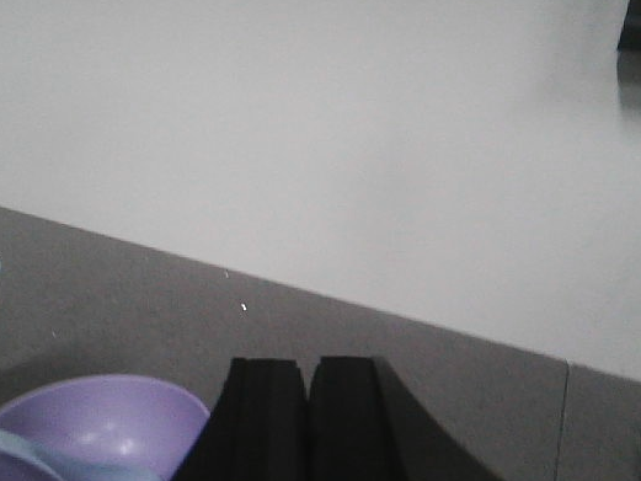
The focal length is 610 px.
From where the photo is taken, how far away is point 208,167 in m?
0.746

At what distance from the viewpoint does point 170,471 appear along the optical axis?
401 millimetres

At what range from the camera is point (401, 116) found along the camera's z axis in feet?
2.073

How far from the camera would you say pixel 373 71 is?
0.632 meters

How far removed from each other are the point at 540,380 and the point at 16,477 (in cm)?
45.2

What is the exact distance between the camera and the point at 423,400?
0.535 m

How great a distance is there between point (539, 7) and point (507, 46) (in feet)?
0.133

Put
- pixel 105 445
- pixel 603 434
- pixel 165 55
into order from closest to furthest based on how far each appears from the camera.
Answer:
pixel 105 445, pixel 603 434, pixel 165 55

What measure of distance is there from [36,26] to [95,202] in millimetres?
240

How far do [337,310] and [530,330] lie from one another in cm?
20.5

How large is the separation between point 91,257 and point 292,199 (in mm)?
267

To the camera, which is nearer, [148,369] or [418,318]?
[148,369]

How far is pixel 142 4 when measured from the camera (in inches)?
28.43

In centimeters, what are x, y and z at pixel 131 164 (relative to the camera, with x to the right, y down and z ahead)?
(-24.8, -10.0, 79.2)

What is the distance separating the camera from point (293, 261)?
0.733 meters

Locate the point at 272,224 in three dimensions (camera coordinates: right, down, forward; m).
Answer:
(-0.058, -0.019, 0.730)

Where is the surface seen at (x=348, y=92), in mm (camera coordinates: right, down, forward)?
(30, -157, 648)

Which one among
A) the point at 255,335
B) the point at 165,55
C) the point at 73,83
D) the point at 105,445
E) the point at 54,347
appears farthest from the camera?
the point at 73,83

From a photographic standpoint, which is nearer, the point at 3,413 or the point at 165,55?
the point at 3,413

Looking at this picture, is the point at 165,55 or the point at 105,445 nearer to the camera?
the point at 105,445

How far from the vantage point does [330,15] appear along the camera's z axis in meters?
0.635

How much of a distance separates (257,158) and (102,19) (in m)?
0.266

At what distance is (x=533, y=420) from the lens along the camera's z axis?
1.724 feet
